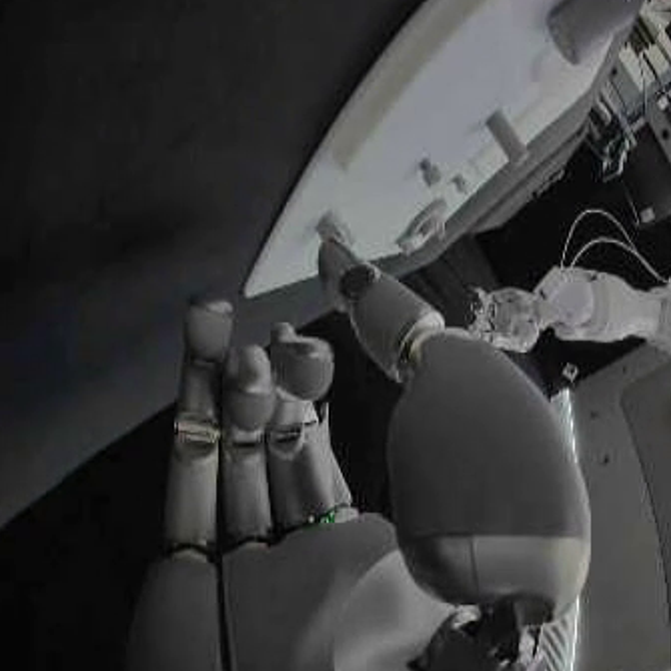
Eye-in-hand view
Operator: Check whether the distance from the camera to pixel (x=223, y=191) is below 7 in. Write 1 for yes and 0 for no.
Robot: 1
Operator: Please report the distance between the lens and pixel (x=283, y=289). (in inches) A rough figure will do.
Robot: 10 in
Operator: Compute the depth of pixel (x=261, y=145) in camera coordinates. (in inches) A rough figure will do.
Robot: 5 in
